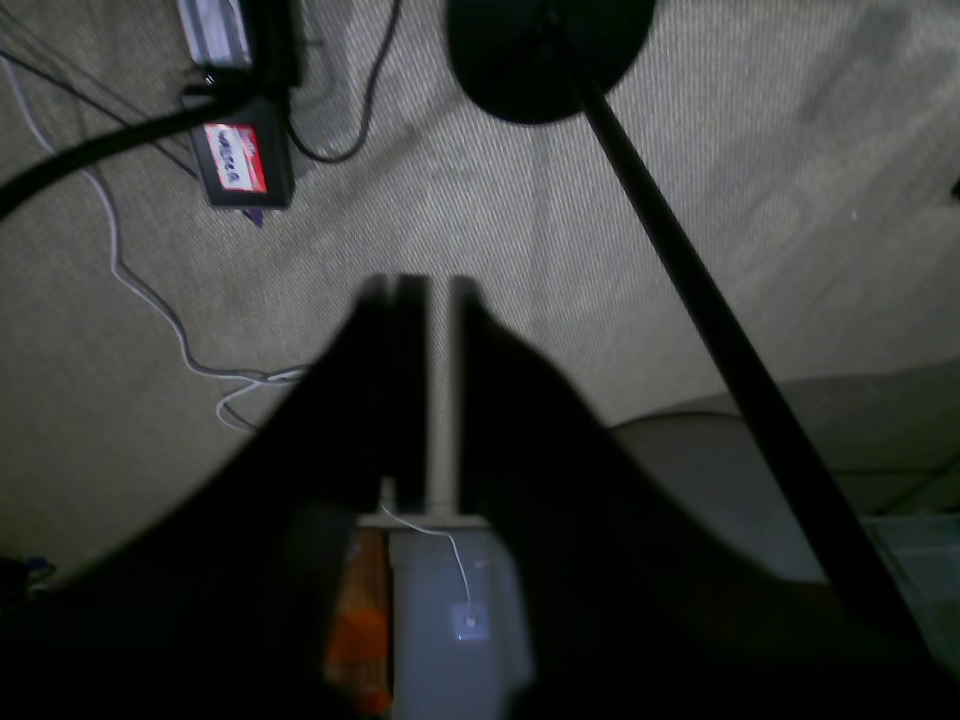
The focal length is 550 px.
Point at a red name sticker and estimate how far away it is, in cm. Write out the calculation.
Location: (231, 138)
Endpoints: (228, 125), (243, 191)
Size in pixels = √((243 − 228)² + (191 − 125)²) = 68 px
Actual size ≈ 7.2 cm
Depth = focal length × actual size ÷ size in pixels = 550 × 7.2 ÷ 68 = 58.2 cm
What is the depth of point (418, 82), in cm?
63.5
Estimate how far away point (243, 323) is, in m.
0.907
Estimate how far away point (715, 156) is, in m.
0.731
